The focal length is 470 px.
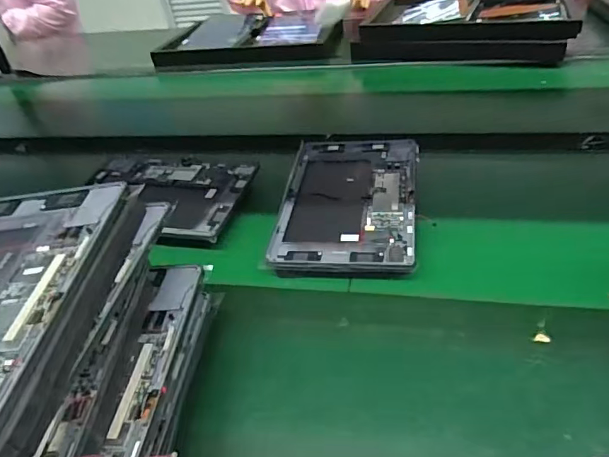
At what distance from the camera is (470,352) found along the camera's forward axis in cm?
42.0

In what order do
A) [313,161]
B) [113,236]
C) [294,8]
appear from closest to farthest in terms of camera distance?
[113,236]
[313,161]
[294,8]

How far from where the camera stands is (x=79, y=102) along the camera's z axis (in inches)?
52.37

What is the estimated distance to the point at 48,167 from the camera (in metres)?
1.548

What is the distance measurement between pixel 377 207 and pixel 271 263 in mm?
150

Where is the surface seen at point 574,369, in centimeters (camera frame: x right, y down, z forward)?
(23.4, 12.1, 39.9)

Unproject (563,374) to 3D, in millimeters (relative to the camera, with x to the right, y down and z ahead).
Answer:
(224, 125, 398)

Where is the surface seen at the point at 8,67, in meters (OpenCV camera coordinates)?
(-0.779, -0.426, 1.255)

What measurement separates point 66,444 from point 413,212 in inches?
15.73

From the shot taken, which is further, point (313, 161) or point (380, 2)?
point (380, 2)

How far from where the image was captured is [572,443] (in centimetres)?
35.9

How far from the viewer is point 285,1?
1340 mm

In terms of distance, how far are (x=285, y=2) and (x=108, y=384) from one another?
126.8cm

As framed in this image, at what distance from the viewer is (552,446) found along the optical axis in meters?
0.359

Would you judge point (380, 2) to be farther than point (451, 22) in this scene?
Yes

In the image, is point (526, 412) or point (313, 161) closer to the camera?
point (526, 412)

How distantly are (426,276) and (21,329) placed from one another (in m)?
0.395

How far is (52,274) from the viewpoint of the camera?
336 mm

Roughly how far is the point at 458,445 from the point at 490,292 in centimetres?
20.8

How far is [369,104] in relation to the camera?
3.525 ft

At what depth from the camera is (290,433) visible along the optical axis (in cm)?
38.8

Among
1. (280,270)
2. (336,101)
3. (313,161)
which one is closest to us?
(280,270)

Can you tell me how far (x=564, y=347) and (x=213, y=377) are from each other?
312mm
